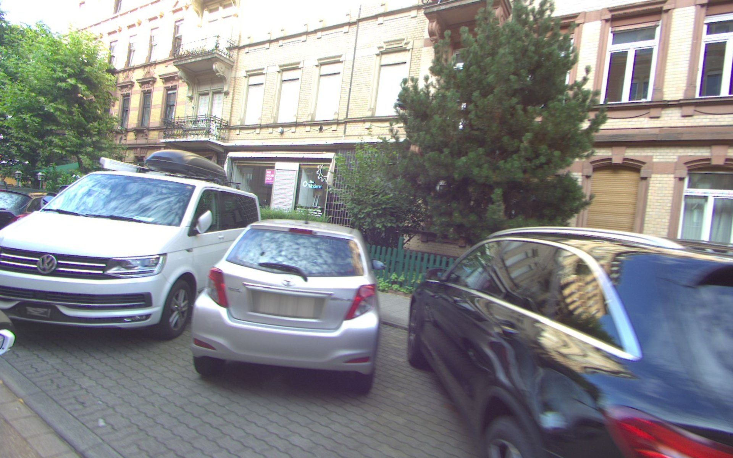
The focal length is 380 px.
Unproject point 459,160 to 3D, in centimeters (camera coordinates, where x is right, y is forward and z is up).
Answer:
(183, 758, 152)

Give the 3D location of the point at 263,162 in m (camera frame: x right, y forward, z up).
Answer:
(-4.54, 16.33, 3.23)

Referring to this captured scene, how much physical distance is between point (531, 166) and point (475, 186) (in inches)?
48.9

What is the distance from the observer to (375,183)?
10432 mm

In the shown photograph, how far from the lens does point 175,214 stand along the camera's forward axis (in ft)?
23.9

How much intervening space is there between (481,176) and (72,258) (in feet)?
20.7

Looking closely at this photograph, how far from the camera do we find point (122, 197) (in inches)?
227

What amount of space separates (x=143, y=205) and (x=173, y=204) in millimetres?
1676

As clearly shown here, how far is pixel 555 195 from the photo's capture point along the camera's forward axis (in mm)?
7518

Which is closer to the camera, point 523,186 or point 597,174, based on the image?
point 523,186

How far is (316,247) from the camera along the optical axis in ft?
11.4

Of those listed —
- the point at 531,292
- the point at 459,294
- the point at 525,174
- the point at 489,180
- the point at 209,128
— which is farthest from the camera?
the point at 209,128

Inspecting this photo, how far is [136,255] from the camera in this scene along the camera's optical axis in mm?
3812

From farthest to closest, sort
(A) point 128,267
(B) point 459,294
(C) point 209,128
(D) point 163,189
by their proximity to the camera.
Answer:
1. (C) point 209,128
2. (D) point 163,189
3. (A) point 128,267
4. (B) point 459,294

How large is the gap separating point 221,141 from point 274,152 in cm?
356

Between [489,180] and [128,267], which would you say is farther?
[489,180]

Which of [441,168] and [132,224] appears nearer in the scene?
[132,224]

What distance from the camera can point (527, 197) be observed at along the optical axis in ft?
26.9

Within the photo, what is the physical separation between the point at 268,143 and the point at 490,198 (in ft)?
35.0

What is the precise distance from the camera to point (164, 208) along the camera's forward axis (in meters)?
5.91

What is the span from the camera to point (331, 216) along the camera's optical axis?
1401 cm

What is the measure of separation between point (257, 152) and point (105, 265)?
13433 mm

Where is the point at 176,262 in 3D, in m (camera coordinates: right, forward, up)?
(-2.18, 4.28, -0.25)
